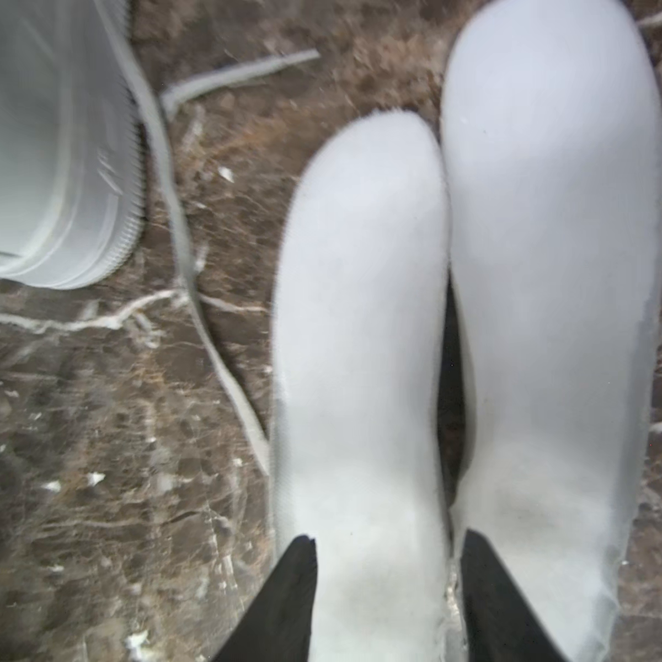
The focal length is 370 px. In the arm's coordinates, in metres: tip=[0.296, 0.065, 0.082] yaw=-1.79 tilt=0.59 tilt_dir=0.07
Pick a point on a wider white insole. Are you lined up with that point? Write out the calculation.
Wider white insole: pixel (552, 257)
Where the gripper would land: (410, 491)
Error right in the image ≈ 0.053 m
Error up in the image ≈ 0.083 m
Image right, in the arm's axes = (cos(yaw), sin(yaw)) = (cos(-1.79), sin(-1.79)) = (-0.217, -0.976)
Image up, in the arm's axes = (-sin(yaw), cos(yaw)) = (0.976, -0.217)
Move = error right × image right + error up × image up = 0.053 × (-0.217, -0.976) + 0.083 × (0.976, -0.217) = (0.070, -0.070) m
Goal = tip + move = (0.296, 0.065) + (0.070, -0.070) = (0.366, -0.005) m
Length of the move = √(0.070² + (-0.070)²) = 0.099 m
Lined up (within 0.02 m)? 0.099 ≥ 0.02, so no
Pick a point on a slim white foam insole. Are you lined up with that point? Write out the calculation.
Slim white foam insole: pixel (362, 299)
Where the gripper would land: (410, 491)
Error right in the image ≈ -0.020 m
Error up in the image ≈ 0.073 m
Image right, in the arm's axes = (cos(yaw), sin(yaw)) = (cos(-1.79), sin(-1.79)) = (-0.217, -0.976)
Image up, in the arm's axes = (-sin(yaw), cos(yaw)) = (0.976, -0.217)
Move = error right × image right + error up × image up = -0.020 × (-0.217, -0.976) + 0.073 × (0.976, -0.217) = (0.076, 0.004) m
Goal = tip + move = (0.296, 0.065) + (0.076, 0.004) = (0.372, 0.069) m
Length of the move = √(0.076² + 0.004²) = 0.076 m
Lined up (within 0.02 m)? 0.076 ≥ 0.02, so no
